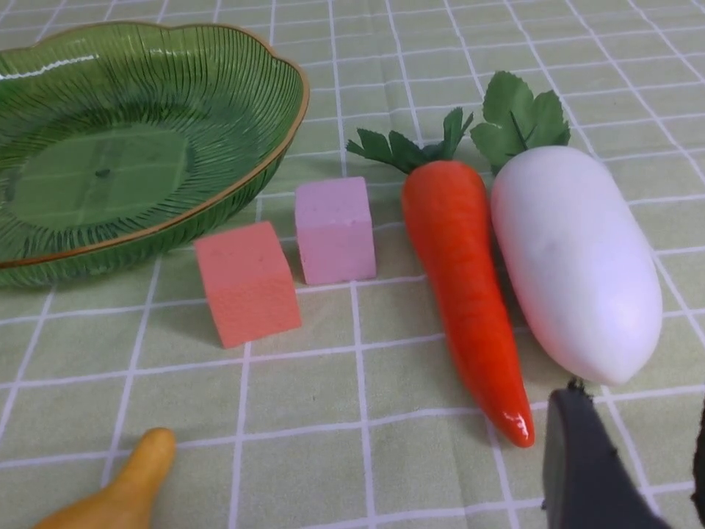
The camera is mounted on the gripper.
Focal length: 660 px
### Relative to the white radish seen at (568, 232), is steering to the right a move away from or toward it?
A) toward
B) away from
A

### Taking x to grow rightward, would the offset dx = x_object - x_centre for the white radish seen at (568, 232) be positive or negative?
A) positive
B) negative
A

